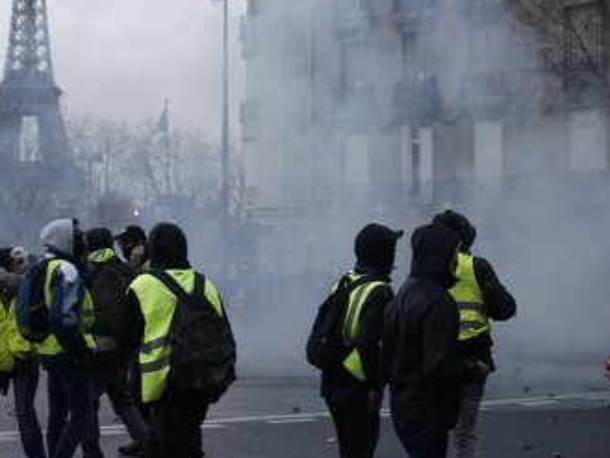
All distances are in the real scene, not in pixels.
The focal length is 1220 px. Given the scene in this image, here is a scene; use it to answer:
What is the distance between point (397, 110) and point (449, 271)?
22580 millimetres

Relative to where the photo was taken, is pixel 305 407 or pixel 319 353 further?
pixel 305 407

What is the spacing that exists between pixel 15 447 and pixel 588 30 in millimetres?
16707

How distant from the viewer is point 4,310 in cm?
918

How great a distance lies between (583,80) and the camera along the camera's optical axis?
24.3 meters

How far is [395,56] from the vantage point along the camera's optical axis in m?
27.5

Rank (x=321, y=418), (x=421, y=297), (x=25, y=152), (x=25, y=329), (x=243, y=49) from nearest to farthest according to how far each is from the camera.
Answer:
(x=421, y=297), (x=25, y=329), (x=321, y=418), (x=243, y=49), (x=25, y=152)

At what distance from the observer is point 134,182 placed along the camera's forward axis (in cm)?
6261

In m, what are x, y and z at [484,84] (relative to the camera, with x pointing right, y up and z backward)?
(4.07, 3.29, -28.27)

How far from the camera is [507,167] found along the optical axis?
93.0 feet

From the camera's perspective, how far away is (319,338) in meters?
6.70

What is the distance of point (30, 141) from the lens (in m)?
71.3

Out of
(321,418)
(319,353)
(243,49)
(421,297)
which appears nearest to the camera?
(421,297)

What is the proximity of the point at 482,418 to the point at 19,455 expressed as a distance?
4.64 m

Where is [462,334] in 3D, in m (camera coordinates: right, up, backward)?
(0.90, -0.61, -7.17)

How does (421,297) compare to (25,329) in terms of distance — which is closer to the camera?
(421,297)

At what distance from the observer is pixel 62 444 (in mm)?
7786

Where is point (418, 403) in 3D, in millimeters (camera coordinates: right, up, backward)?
(499, -775, -5509)

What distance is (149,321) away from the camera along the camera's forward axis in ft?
20.4

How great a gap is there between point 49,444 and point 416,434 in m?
3.94

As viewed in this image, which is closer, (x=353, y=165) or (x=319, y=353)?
(x=319, y=353)

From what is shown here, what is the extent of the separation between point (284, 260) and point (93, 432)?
65.2ft

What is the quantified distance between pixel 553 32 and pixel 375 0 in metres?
3.94
